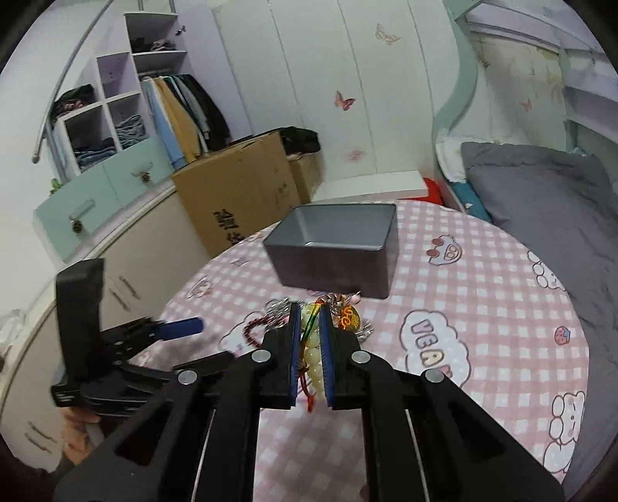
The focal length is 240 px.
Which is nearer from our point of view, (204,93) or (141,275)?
(141,275)

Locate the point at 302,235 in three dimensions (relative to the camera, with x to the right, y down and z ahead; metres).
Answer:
(-0.006, -0.020, 0.289)

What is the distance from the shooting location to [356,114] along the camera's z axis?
1202 mm

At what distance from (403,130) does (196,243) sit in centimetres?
130.1

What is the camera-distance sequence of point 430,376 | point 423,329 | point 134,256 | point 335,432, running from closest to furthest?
1. point 430,376
2. point 335,432
3. point 423,329
4. point 134,256

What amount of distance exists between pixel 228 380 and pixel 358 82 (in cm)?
144.7

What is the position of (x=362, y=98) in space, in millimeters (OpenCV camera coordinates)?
(310, -871, 1131)

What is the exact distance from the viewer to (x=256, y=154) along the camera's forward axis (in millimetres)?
835

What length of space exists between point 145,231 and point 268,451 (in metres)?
0.969

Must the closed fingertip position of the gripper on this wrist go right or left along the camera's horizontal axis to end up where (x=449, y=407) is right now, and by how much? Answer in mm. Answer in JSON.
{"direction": "right", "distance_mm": 42}

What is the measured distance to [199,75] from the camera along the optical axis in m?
1.104

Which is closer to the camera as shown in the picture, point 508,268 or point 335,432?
point 335,432

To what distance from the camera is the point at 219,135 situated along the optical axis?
4.114ft

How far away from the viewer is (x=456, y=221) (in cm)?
31.5

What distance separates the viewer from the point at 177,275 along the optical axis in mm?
977

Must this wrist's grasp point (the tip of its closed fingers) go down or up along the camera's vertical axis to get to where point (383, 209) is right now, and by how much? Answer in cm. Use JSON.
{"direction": "up", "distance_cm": 8.7}

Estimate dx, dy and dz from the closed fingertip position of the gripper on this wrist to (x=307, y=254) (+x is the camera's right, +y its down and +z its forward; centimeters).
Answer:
(-0.2, -3.4, 12.0)

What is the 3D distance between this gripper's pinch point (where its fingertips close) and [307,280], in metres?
0.149

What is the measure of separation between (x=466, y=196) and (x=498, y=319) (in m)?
0.905

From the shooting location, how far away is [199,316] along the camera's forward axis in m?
0.298

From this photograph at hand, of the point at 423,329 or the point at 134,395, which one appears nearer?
the point at 134,395

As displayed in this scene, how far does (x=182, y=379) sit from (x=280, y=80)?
1.531 meters

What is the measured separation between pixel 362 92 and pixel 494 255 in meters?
1.259

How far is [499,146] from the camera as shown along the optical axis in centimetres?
82.5

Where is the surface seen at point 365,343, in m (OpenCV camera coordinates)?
(0.053, 0.086, 0.208)

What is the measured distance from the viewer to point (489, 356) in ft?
0.490

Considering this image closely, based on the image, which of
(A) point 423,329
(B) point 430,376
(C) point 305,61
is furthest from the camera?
(C) point 305,61
